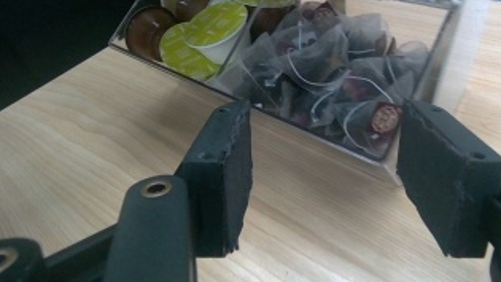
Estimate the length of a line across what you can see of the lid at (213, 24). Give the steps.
True size ≈ 5.0 cm
Edges: (187, 38), (245, 8)
Apparent size = √((245 - 187)² + (38 - 8)²) = 65 px
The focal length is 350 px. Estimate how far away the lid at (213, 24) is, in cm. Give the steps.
Distance from the camera = focal length × true size / apparent size = 350 × 5.0 / 65 = 26.9 cm
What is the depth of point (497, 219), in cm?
6.9
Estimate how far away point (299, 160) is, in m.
0.28
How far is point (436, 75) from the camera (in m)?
0.19
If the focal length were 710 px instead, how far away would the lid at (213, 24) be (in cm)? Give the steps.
Distance from the camera = focal length × true size / apparent size = 710 × 5.0 / 65 = 54.6 cm
